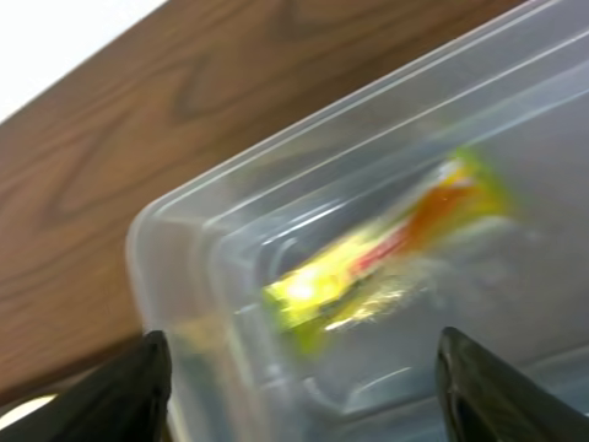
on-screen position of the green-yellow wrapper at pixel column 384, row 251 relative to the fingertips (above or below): above
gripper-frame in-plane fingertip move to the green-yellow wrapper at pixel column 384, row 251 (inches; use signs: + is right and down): (1.7, 1.1)
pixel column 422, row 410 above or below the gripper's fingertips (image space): below
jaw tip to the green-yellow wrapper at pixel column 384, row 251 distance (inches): 4.6
